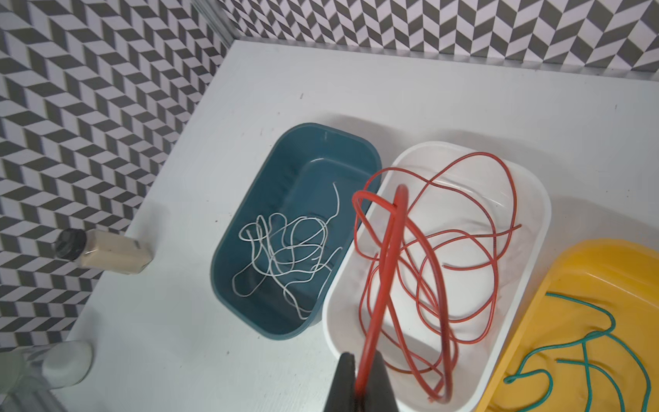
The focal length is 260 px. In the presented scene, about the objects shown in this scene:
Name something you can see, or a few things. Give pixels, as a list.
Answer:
- green cable (586,360)
- red cable (383,268)

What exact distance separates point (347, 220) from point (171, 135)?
1.522ft

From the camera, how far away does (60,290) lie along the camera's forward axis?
0.509 m

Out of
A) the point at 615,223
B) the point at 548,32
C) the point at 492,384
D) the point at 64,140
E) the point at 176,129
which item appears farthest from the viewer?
the point at 176,129

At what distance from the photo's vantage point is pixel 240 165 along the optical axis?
0.507 meters

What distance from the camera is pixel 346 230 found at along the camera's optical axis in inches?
15.07

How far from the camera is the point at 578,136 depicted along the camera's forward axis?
1.005 ft

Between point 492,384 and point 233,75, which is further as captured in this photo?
point 233,75

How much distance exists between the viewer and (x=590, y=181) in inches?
11.17

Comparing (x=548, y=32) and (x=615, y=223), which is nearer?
(x=615, y=223)

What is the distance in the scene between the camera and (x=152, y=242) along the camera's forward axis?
20.16 inches

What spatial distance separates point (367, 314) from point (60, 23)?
620 mm

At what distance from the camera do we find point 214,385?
0.360 metres

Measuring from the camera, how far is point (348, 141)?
0.368 meters

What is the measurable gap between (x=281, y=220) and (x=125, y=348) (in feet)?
1.081

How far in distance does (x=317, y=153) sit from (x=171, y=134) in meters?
0.381

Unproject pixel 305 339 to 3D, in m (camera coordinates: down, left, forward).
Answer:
(0.166, 0.030, 0.338)

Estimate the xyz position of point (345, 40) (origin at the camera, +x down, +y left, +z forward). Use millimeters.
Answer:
(-290, -34, 499)
